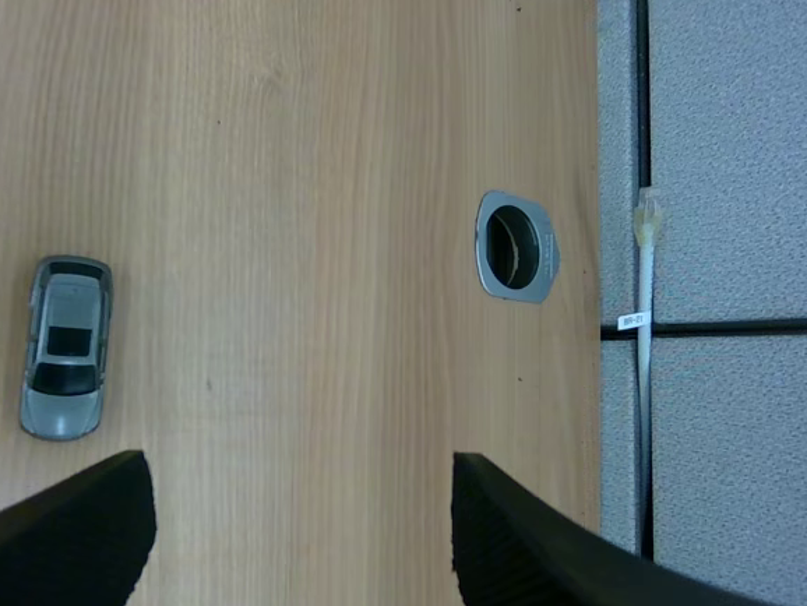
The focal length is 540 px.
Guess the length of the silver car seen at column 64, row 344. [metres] 0.066
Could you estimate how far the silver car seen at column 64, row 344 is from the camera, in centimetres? 19.1
